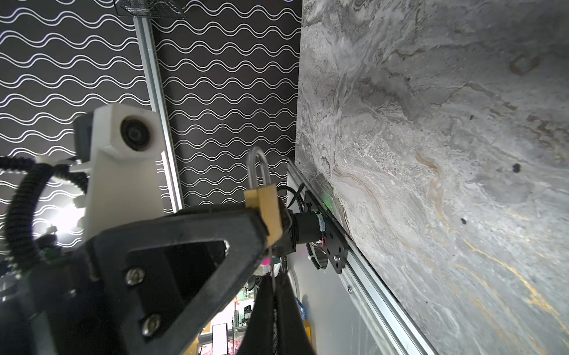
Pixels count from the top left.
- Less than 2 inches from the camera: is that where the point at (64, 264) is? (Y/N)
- N
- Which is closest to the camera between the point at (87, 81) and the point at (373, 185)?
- the point at (373, 185)
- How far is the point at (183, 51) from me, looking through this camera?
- about 20.7 inches
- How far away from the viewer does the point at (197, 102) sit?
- about 22.7 inches
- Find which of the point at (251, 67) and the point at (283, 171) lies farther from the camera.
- the point at (283, 171)
